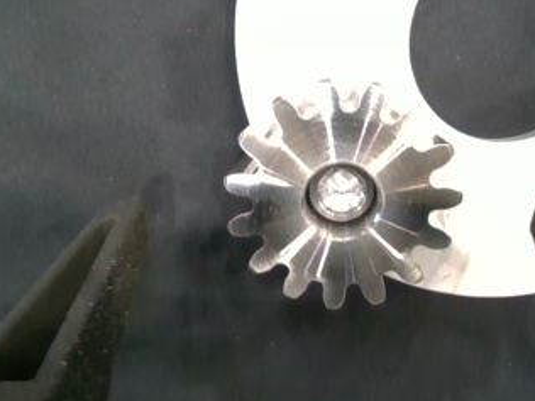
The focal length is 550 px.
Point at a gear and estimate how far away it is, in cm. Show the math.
Pixel: (336, 175)
Endpoints: (258, 130), (412, 259)
Size in the image = sqrt((412 - 258)**2 + (259 - 130)**2) = 201 px
True size ~ 4.1 cm
Distance = focal length * true size / size in the image = 550 * 4.1 / 201 = 11.2 cm
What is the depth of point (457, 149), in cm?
14.4
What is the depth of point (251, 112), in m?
0.143
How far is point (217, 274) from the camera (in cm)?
16.3
